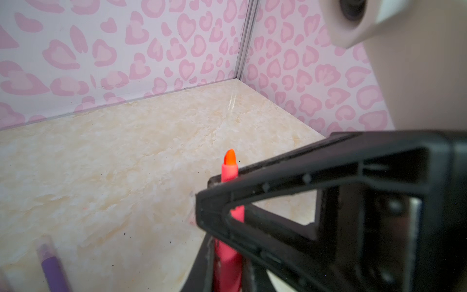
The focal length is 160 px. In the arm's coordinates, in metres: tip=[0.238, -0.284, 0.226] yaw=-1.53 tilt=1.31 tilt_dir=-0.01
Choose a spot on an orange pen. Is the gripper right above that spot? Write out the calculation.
Orange pen: pixel (227, 264)
Going straight down, the gripper lands at: (225, 240)
Error right in the picture ≈ -0.001 m
Error up in the picture ≈ -0.014 m
Picture right, in the arm's axes = (cos(yaw), sin(yaw)) = (cos(-1.53), sin(-1.53)) = (0.041, -0.999)
Picture up, in the arm's axes = (-sin(yaw), cos(yaw)) = (0.999, 0.041)
Move = error right × picture right + error up × picture up = -0.001 × (0.041, -0.999) + (-0.014) × (0.999, 0.041) = (-0.014, 0.000) m
Goal = tip + move = (0.238, -0.284) + (-0.014, 0.000) = (0.224, -0.284) m
Distance to move = √((-0.014)² + 0.000²) = 0.014 m
Lined up (within 0.02 m)? 0.014 < 0.02, so yes
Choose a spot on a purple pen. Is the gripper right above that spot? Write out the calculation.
Purple pen: pixel (47, 256)
Going straight down, the gripper lands at: (225, 240)
Error right in the picture ≈ -0.222 m
Error up in the picture ≈ 0.043 m, ignoring height (the point only appears below the landing spot because of the viewpoint)
Picture right, in the arm's axes = (cos(yaw), sin(yaw)) = (cos(-1.53), sin(-1.53)) = (0.041, -0.999)
Picture up, in the arm's axes = (-sin(yaw), cos(yaw)) = (0.999, 0.041)
Move = error right × picture right + error up × picture up = -0.222 × (0.041, -0.999) + 0.043 × (0.999, 0.041) = (0.034, 0.224) m
Goal = tip + move = (0.238, -0.284) + (0.034, 0.224) = (0.272, -0.060) m
Distance to move = √(0.034² + 0.224²) = 0.227 m
Lined up (within 0.02 m)? 0.227 ≥ 0.02, so no
